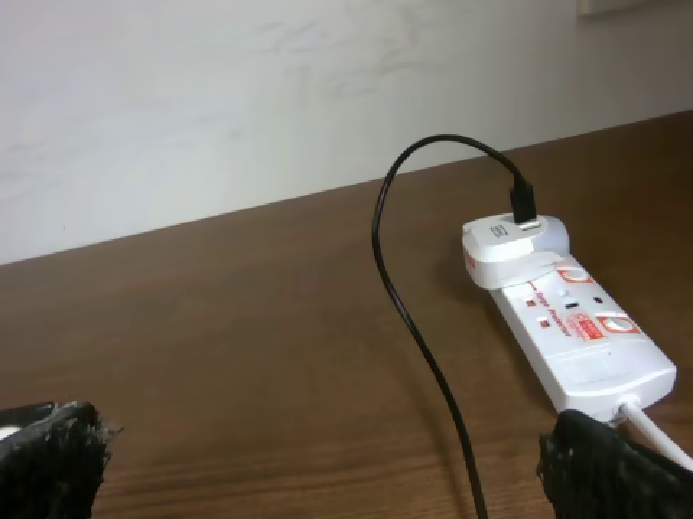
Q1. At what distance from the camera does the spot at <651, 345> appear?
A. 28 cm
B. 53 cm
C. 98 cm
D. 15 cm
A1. A.

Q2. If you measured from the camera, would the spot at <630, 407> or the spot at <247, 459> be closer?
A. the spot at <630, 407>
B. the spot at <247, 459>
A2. A.

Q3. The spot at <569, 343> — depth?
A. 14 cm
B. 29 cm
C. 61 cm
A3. B.

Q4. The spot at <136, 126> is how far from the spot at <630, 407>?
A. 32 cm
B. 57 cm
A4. B.

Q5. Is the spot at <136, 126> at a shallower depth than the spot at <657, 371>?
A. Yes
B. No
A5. B.

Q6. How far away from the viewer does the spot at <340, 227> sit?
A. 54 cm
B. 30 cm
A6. A.

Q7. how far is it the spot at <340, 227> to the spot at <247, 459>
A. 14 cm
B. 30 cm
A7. B.

